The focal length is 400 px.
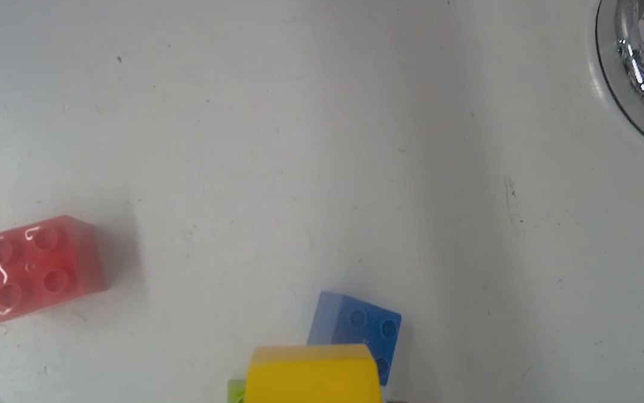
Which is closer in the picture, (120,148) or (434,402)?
(120,148)

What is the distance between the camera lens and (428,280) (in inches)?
9.95

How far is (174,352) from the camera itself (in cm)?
19.6

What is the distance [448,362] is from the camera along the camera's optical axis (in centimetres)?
25.1

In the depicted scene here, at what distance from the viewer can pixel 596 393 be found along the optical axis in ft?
0.944

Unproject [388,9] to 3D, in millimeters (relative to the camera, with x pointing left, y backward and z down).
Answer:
(-42, -266, -117)

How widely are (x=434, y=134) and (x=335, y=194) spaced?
7.9cm

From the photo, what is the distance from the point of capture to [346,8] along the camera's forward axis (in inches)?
10.01

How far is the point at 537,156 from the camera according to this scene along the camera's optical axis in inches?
11.58

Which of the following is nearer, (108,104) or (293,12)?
(108,104)

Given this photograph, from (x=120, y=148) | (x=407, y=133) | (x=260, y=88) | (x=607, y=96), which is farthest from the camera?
(x=607, y=96)

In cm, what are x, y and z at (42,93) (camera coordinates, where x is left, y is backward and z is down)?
(14.1, -18.6, -5.1)

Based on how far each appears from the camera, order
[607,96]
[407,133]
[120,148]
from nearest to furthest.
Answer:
[120,148], [407,133], [607,96]

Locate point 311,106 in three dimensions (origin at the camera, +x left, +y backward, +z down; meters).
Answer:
(0.007, -0.238, -0.053)

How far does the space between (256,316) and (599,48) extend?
0.299m

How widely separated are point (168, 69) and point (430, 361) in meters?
0.214

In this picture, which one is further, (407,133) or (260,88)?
(407,133)

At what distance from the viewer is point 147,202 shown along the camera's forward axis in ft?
0.652

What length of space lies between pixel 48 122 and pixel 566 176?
325 millimetres

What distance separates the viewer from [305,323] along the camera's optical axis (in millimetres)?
222

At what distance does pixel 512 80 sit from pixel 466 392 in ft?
0.631

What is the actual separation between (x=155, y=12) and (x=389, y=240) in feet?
0.592

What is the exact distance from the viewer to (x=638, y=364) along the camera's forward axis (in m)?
0.304
